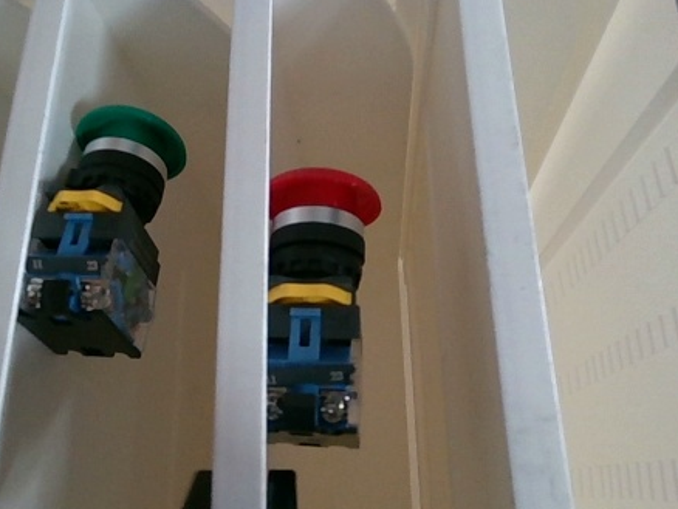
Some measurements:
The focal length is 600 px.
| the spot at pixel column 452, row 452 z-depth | 20 centimetres |
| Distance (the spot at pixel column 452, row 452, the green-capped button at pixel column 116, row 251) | 13 centimetres |
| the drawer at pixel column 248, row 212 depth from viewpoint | 15 centimetres |
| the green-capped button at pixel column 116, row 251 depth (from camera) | 17 centimetres |
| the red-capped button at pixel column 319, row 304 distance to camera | 16 centimetres |
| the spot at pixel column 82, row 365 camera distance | 20 centimetres |
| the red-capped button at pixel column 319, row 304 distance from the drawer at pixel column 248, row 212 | 3 centimetres |
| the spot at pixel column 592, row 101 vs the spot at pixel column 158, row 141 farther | the spot at pixel column 592, row 101 |
